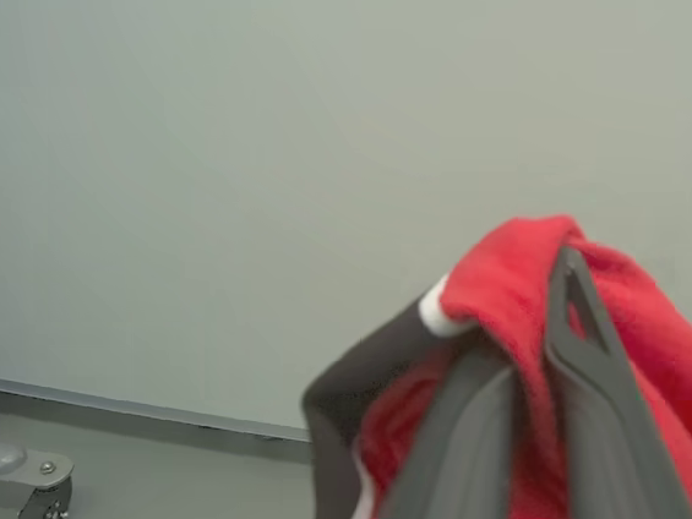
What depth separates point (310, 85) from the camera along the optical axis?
24.72 inches

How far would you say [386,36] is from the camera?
581 millimetres

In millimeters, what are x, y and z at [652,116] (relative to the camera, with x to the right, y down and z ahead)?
(293, -138, 529)

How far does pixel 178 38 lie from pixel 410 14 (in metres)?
0.24

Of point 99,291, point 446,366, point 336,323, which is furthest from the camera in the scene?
point 99,291

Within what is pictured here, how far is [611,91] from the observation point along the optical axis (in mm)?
532

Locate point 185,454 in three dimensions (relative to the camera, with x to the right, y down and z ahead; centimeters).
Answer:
(-20.4, 26.0, 91.3)

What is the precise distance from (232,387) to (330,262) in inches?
9.01

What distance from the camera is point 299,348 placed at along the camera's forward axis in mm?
773

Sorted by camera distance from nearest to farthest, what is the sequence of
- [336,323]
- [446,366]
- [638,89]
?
[446,366] < [638,89] < [336,323]

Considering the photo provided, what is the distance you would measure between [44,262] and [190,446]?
1.001 feet

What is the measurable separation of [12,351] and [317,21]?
60.7cm

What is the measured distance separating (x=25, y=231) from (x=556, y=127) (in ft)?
2.06

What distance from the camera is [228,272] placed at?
756 millimetres

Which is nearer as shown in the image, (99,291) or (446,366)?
(446,366)

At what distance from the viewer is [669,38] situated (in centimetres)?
49.4

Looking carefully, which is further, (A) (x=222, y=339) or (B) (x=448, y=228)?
(A) (x=222, y=339)

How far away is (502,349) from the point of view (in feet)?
0.28

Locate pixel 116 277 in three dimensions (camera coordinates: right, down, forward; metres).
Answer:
(-0.259, 0.019, 0.807)

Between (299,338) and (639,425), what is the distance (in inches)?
27.83

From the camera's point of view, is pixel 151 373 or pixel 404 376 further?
pixel 151 373

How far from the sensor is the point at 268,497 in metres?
0.83

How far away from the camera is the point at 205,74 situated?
65.9 centimetres
